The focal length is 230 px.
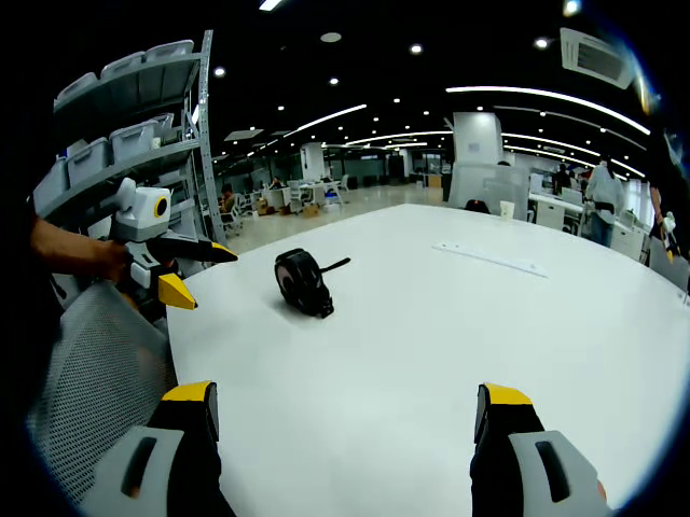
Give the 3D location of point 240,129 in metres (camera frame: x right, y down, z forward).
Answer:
(-2.433, -3.285, 3.986)

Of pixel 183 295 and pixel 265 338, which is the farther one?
pixel 265 338

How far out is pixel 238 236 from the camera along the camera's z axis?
12.418 feet

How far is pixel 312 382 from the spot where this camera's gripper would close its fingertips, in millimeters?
108

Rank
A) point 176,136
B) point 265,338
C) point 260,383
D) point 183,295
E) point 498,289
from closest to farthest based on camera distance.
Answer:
1. point 183,295
2. point 260,383
3. point 265,338
4. point 498,289
5. point 176,136

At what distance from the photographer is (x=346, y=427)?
0.541ft

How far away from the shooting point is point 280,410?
0.18 meters

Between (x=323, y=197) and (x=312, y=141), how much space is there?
75.22 inches

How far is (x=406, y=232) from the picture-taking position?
0.66 meters

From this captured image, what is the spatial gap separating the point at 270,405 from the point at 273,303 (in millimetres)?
200

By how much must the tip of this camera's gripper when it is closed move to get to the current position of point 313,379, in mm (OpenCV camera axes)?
(-41, 47, 92)

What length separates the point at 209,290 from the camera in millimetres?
430

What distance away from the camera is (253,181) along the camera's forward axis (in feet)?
17.48

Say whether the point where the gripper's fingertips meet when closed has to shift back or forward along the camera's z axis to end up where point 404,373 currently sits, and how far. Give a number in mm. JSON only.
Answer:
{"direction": "forward", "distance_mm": 88}

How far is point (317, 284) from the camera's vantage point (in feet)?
1.02

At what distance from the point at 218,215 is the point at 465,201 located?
125.6cm

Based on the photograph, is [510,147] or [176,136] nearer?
[176,136]

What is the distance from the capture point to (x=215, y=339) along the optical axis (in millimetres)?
282

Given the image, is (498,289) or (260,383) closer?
(260,383)

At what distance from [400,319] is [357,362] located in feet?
0.30

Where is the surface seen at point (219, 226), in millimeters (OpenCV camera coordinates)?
(-612, -228, 944)

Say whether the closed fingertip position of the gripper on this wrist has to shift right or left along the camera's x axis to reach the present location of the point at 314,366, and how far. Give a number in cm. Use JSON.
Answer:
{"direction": "left", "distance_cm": 4.1}

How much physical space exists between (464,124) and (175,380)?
575.7 cm

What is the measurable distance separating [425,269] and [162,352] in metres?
0.49

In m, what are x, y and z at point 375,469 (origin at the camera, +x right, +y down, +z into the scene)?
(0.021, 0.148, 0.126)

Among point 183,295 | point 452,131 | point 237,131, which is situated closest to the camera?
point 183,295

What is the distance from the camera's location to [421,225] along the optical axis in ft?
2.36
